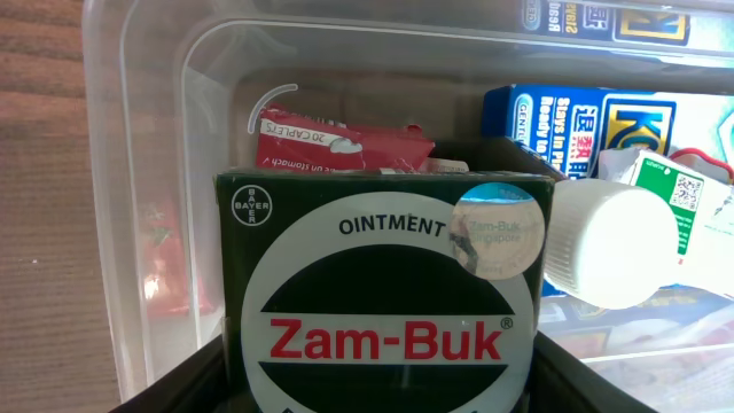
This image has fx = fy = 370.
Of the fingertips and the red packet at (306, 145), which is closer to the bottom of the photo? The fingertips.
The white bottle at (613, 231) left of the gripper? No.
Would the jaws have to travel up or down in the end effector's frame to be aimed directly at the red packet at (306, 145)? Up.
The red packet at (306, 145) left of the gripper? Yes.
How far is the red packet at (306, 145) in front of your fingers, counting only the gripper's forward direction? 66 millimetres.
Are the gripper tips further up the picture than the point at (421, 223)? No.
